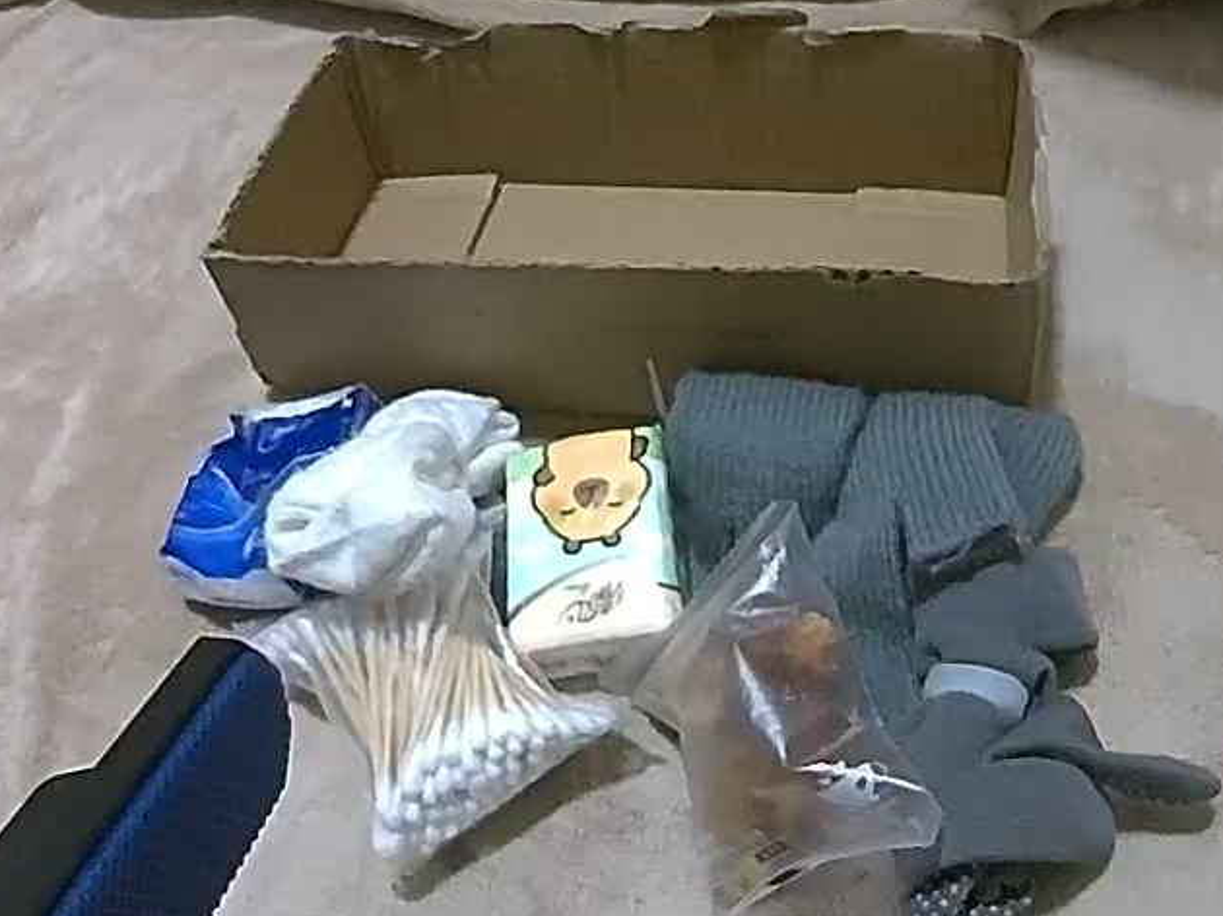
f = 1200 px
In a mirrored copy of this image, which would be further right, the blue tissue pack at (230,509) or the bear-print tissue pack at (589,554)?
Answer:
the blue tissue pack
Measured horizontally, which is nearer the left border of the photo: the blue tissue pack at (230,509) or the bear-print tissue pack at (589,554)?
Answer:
the blue tissue pack
